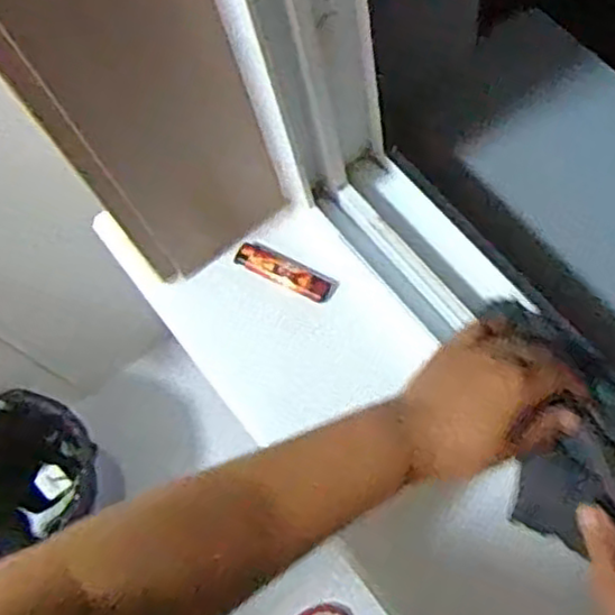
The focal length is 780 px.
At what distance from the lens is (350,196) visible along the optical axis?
2.018 ft

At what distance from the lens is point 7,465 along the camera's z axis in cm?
135.4

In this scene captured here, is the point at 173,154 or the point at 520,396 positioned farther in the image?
the point at 173,154

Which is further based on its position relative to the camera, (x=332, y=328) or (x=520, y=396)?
(x=332, y=328)

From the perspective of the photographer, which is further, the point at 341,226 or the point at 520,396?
the point at 341,226

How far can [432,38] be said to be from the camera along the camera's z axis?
0.581 m

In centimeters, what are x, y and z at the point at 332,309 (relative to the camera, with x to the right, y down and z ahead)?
(2.1, 0.1, 61.0)

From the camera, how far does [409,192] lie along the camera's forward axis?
62.7 centimetres

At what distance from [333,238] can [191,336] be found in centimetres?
13.6

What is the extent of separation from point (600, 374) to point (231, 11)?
13.17 inches

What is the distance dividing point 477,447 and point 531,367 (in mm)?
65

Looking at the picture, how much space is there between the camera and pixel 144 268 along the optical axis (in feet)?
2.124

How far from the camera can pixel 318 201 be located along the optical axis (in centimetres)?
62.1

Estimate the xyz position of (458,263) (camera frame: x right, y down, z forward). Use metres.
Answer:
(0.118, -0.035, 0.594)

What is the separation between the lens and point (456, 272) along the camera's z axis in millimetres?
591

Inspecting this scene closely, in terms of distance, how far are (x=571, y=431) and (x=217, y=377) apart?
10.64 inches

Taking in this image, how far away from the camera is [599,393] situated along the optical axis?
0.517 meters

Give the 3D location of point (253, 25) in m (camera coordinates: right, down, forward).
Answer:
(-0.029, -0.155, 0.426)

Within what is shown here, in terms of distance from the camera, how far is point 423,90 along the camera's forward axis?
24.26 inches

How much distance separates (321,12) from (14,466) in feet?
3.608

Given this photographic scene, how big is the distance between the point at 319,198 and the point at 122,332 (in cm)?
94.2
